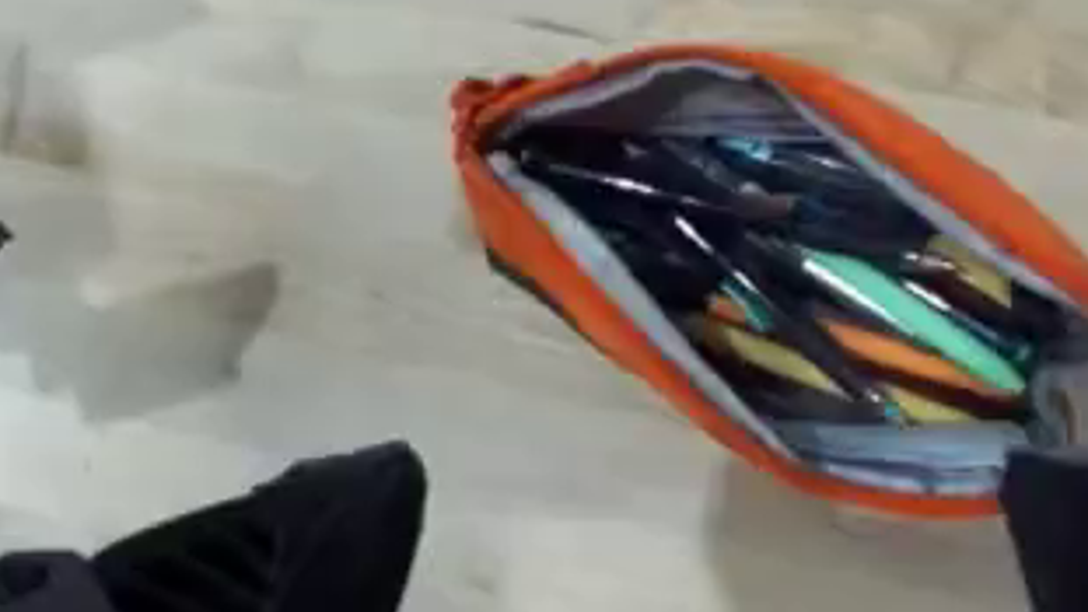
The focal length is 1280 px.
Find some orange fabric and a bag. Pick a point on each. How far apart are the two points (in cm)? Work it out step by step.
Orange fabric: pixel (904, 141), depth ≈ 36.6 cm
Bag: pixel (746, 225), depth ≈ 41.9 cm
Difference across the image ≈ 4.7 cm
Depth difference = 41.9 - 36.6 = 5.3 cm
Total distance = sqrt(difference across the image^2 + depth difference^2) = sqrt(4.7^2 + 5.3^2) = 7.1 cm
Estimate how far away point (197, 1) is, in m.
0.50
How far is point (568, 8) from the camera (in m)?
0.48
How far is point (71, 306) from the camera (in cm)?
50.3
